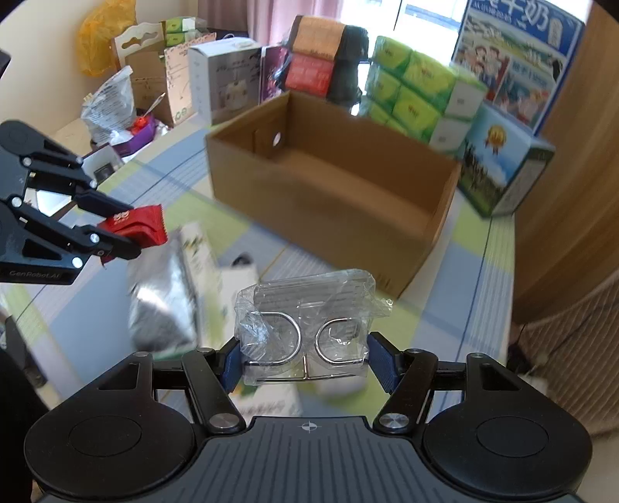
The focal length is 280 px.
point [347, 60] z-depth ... 471 millimetres
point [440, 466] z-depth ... 40 millimetres
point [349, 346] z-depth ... 125 millimetres
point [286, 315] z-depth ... 129 millimetres
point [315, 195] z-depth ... 328 millimetres
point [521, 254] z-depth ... 696 millimetres
